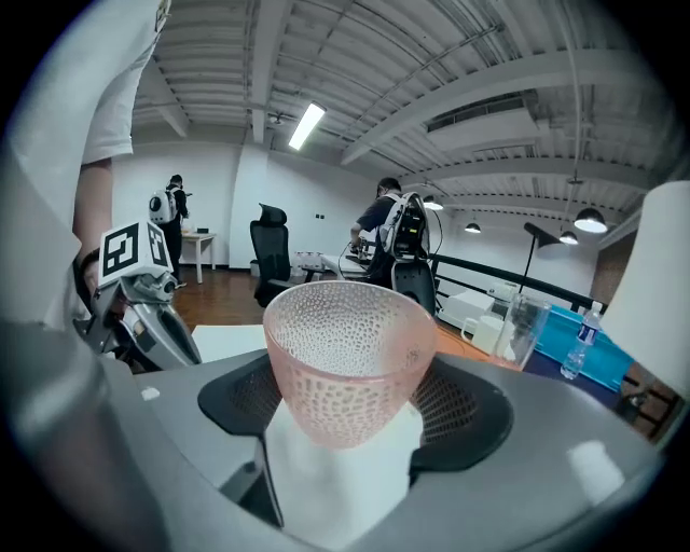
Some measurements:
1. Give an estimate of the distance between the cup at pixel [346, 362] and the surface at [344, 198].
13.6 ft or so.
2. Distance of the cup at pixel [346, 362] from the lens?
I'd estimate 0.3 ft.
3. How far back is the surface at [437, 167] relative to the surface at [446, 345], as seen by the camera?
The surface at [437, 167] is farther by 9.9 ft.
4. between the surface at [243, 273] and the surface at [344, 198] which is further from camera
The surface at [344, 198], it's more distant.
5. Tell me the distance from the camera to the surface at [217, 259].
About 9.6 ft.
